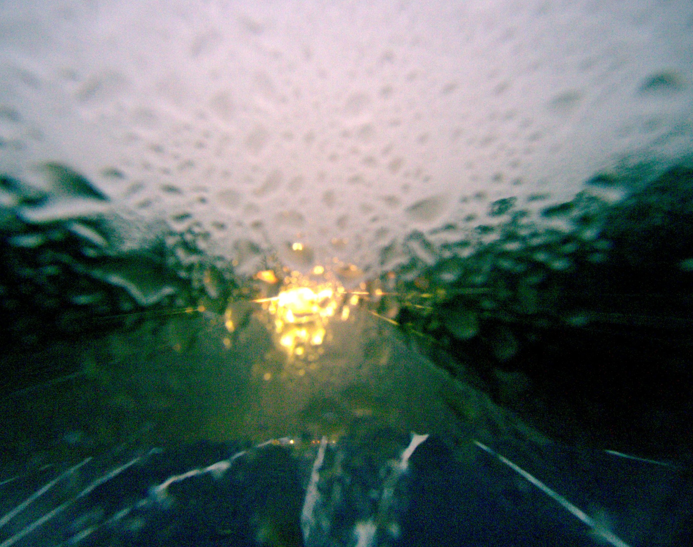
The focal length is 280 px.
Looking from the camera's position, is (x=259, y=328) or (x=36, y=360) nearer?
(x=36, y=360)

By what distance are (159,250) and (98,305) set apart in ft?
56.7

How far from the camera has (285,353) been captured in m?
7.38

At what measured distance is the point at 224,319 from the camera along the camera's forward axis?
1811 cm

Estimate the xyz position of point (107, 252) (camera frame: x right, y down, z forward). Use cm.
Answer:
(-2980, -257, 3341)

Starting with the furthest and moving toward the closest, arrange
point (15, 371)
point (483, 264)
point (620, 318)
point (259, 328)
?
point (483, 264), point (259, 328), point (15, 371), point (620, 318)

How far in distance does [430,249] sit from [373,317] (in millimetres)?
44406

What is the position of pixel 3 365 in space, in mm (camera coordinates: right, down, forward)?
(-9076, 2430, 6686)

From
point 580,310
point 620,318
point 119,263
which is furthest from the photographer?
point 119,263

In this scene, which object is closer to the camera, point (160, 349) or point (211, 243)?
point (160, 349)

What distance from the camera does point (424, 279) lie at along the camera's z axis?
5889 cm

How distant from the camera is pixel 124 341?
10.2 metres

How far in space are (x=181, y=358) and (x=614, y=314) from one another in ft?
29.2

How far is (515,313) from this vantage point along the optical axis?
6.81m

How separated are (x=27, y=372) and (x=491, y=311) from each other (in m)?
11.4

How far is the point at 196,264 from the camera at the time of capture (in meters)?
55.4

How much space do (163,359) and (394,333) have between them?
765cm

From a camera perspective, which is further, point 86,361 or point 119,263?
point 119,263

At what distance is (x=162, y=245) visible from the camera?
6031 cm

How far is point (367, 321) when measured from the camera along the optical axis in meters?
14.9

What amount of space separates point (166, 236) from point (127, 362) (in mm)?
51890

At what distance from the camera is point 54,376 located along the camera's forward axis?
572 centimetres

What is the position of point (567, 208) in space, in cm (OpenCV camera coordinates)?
(5830, -1684, 8158)
